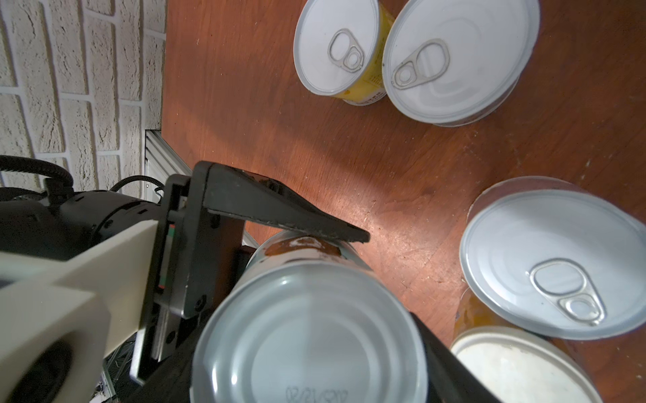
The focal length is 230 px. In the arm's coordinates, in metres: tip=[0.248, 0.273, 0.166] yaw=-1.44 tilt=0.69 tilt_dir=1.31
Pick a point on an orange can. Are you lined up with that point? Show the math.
Orange can: pixel (555, 265)
Where the gripper would land if lowered straight down: (307, 325)
Error right in the image ≈ 0.087 m
Error up in the image ≈ 0.012 m
Image right, in the arm's axes = (cos(yaw), sin(yaw)) = (cos(-1.44), sin(-1.44)) = (0.130, -0.991)
Image up, in the arm's axes = (-sin(yaw), cos(yaw)) = (0.991, 0.130)
Move = error right * image right + error up * image up = 0.087 * (0.130, -0.991) + 0.012 * (0.991, 0.130) = (0.023, -0.085) m
New position = tip + move = (0.248, 0.273) + (0.023, -0.085) = (0.271, 0.188) m
Distance to move = sqrt(0.023^2 + (-0.085)^2) = 0.088 m
Lined up (within 0.02 m)? 0.088 >= 0.02, so no
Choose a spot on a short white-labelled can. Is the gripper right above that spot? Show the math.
Short white-labelled can: pixel (307, 331)
Where the gripper would land if lowered straight down: (307, 325)
Error right in the image ≈ 0.015 m
Error up in the image ≈ 0.018 m, ignoring height (the point only appears below the landing spot because of the viewpoint)
Image right, in the arm's axes = (cos(yaw), sin(yaw)) = (cos(-1.44), sin(-1.44)) = (0.130, -0.991)
Image up, in the arm's axes = (-sin(yaw), cos(yaw)) = (0.991, 0.130)
Move = error right * image right + error up * image up = 0.015 * (0.130, -0.991) + 0.018 * (0.991, 0.130) = (0.020, -0.013) m
New position = tip + move = (0.248, 0.273) + (0.020, -0.013) = (0.268, 0.260) m
Distance to move = sqrt(0.020^2 + (-0.013)^2) = 0.024 m
Lined up (within 0.02 m)? 0.024 >= 0.02, so no
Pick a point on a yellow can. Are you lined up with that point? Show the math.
Yellow can: pixel (337, 52)
Where the gripper would land if lowered straight down: (307, 325)
Error right in the image ≈ -0.048 m, ignoring height (the point only appears right of the landing spot because of the viewpoint)
Error up in the image ≈ 0.132 m
Image right, in the arm's axes = (cos(yaw), sin(yaw)) = (cos(-1.44), sin(-1.44)) = (0.130, -0.991)
Image up, in the arm's axes = (-sin(yaw), cos(yaw)) = (0.991, 0.130)
Move = error right * image right + error up * image up = -0.048 * (0.130, -0.991) + 0.132 * (0.991, 0.130) = (0.125, 0.065) m
New position = tip + move = (0.248, 0.273) + (0.125, 0.065) = (0.373, 0.338) m
Distance to move = sqrt(0.125^2 + 0.065^2) = 0.141 m
Lined up (within 0.02 m)? 0.141 >= 0.02, so no
